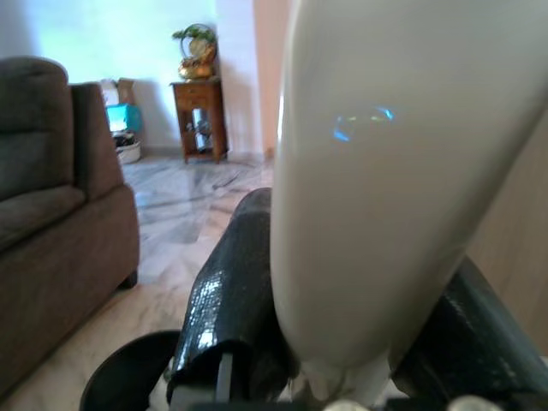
Depth to the spot at (x=540, y=217), please.
[a] 58.8 centimeters [b] 90.2 centimeters [c] 138.5 centimeters
Answer:
b
The spot at (x=365, y=225) — depth?
[a] 8.3 centimeters [b] 2.8 centimeters [c] 4.0 centimeters [d] 5.7 centimeters
Answer:
d
Work out how far the spot at (x=372, y=280) is from the camera's viewpoint.
[a] 6.2 centimeters [b] 3.2 centimeters [c] 12.0 centimeters [d] 1.6 centimeters
Answer:
a
the depth at the spot at (x=366, y=38)?
[a] 7.6 centimeters [b] 5.0 centimeters
Answer:
b
Distance, the spot at (x=365, y=225) to the spot at (x=372, y=280), in centimetres?
Answer:
1.1 centimeters
From the spot at (x=540, y=217), how far is the spot at (x=390, y=74)?
[a] 60.5 centimeters [b] 33.5 centimeters [c] 109.2 centimeters
Answer:
c
